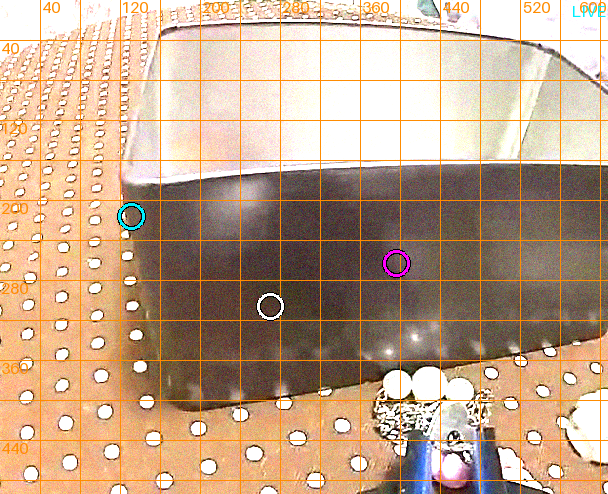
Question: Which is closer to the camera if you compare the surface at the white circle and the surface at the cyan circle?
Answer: Should be the surface at the cyan circle.

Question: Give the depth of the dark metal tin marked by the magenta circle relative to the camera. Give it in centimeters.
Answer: 11.8 cm from the camera.

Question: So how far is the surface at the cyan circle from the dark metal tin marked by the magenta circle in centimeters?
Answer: About 5.8 cm.

